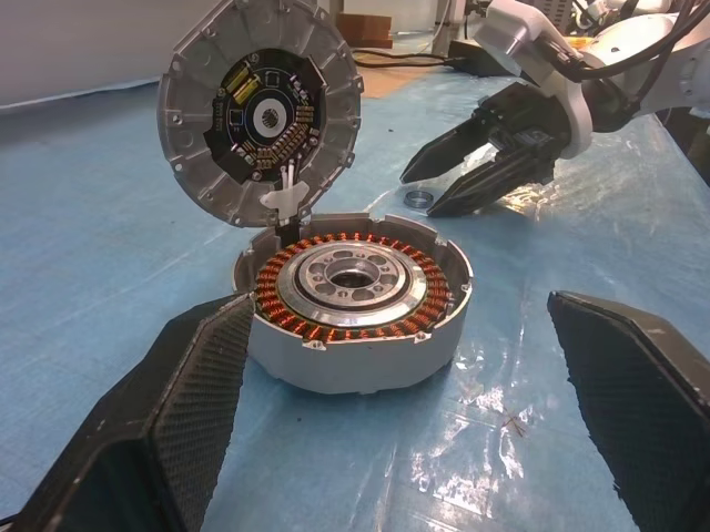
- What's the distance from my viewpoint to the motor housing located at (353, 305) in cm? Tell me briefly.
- Approximately 16.7 centimetres.
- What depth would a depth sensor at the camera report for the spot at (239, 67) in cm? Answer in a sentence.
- I'd say 15.9 centimetres.
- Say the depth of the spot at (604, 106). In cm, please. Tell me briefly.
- Close to 28.4 centimetres.
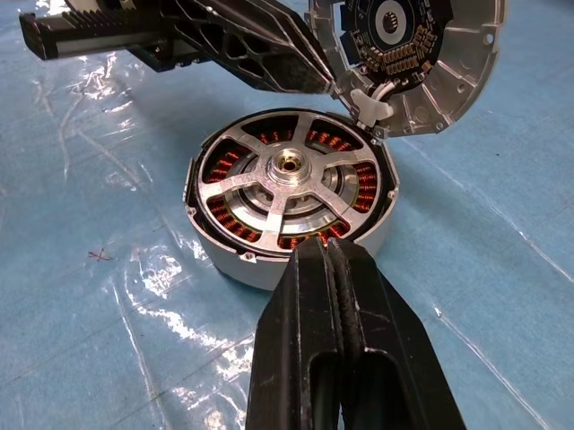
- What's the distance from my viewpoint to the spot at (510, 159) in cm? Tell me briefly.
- Approximately 21.3 centimetres.
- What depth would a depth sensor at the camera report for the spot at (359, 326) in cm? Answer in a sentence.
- I'd say 6.3 centimetres.
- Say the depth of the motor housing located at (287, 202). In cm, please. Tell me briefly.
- Close to 14.5 centimetres.
